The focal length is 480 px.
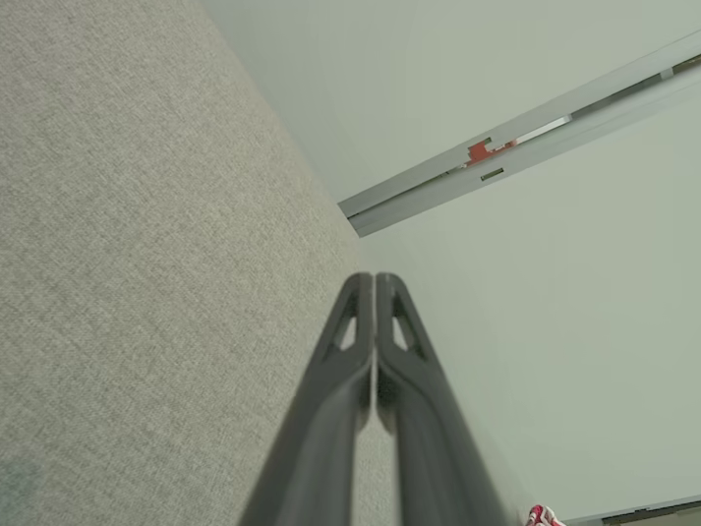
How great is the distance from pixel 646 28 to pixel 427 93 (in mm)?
285

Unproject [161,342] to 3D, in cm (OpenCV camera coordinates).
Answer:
(-8.1, 3.4, 20.7)

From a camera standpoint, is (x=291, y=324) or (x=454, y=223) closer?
(x=291, y=324)

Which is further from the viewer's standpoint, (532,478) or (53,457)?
(532,478)

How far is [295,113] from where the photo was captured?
71.4cm

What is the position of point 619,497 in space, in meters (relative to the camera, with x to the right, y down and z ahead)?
(0.617, 0.539, 1.071)

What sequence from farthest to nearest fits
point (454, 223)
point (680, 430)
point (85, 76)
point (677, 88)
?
point (680, 430), point (454, 223), point (677, 88), point (85, 76)

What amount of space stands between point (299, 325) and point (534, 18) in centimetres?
53.8

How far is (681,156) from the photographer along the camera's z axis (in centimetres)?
66.8

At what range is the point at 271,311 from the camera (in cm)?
28.0

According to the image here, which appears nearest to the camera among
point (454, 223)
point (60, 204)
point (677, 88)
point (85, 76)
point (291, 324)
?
point (60, 204)

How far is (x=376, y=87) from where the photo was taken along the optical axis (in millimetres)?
680

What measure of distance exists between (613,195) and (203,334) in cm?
68.5

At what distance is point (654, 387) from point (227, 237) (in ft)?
3.053

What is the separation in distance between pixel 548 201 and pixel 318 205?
0.473 metres

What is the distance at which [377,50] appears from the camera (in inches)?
25.71

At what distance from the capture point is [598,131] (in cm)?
66.9

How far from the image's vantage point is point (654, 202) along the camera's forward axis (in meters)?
0.709

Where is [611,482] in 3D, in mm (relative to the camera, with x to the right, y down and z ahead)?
(581, 491, 1046)

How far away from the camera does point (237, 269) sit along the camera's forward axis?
0.875ft

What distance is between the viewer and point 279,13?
645 mm

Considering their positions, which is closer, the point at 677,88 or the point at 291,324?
the point at 291,324

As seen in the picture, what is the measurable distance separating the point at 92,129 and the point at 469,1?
1.791 ft
